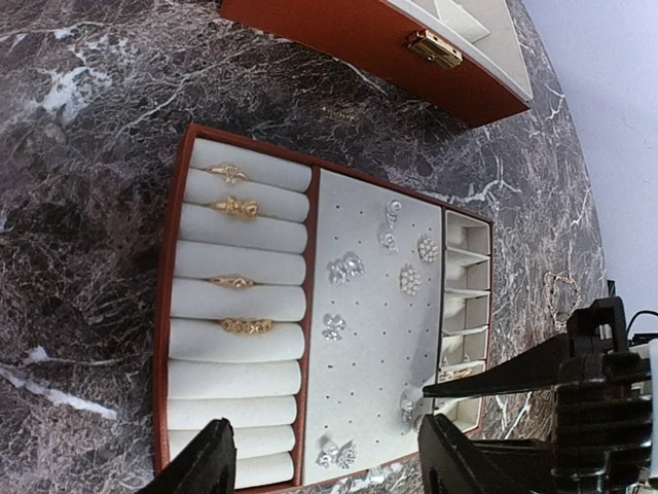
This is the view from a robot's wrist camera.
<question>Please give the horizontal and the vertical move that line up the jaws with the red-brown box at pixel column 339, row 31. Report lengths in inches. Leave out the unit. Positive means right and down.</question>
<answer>(0.3, -5.0)</answer>
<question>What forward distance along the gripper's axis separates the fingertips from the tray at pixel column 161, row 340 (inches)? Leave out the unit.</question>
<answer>1.2</answer>
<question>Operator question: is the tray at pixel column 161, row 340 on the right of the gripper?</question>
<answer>No</answer>
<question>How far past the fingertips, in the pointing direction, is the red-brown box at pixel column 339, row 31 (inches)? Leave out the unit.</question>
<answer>5.7</answer>
